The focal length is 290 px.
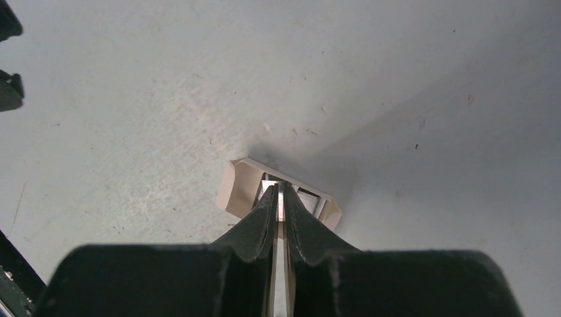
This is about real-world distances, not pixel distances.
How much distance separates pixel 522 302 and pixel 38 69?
32.1 centimetres

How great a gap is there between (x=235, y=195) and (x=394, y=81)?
10.0 centimetres

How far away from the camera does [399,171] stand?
14.4 cm

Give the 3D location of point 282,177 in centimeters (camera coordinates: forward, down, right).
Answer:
(15.8, 1.0, 0.0)

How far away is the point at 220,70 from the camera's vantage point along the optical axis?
15.3 cm

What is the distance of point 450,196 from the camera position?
0.463ft

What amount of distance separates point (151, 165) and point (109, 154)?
34mm

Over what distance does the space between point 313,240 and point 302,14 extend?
0.106 meters

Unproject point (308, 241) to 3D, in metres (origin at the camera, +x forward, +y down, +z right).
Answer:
(0.078, 0.023, 0.007)

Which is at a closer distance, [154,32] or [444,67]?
[444,67]

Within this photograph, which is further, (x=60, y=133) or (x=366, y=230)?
(x=60, y=133)

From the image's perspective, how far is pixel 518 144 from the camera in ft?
0.413

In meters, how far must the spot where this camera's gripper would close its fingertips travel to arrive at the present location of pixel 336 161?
0.034

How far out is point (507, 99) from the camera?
0.122m

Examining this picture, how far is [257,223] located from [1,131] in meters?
0.244

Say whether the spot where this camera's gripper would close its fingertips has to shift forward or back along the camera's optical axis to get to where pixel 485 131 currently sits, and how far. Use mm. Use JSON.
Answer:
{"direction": "back", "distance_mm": 22}

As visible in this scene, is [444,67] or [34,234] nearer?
[444,67]

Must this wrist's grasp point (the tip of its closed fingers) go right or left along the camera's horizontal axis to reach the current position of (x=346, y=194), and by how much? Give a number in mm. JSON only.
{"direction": "right", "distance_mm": 36}

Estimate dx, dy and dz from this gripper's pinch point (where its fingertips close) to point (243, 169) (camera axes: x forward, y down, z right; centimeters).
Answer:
(0.7, -1.1, -2.0)

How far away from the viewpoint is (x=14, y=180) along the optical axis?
23.1 cm

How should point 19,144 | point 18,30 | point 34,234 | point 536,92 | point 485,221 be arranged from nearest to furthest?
1. point 18,30
2. point 536,92
3. point 485,221
4. point 19,144
5. point 34,234

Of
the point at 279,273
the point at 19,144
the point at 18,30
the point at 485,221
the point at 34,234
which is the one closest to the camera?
the point at 18,30

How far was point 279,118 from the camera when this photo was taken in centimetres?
15.3

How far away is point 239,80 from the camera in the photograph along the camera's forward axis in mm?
152

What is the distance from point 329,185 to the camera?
157 mm

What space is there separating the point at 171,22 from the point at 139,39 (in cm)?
2.4

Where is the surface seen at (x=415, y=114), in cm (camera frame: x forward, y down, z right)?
(13.4, -2.1, 6.2)
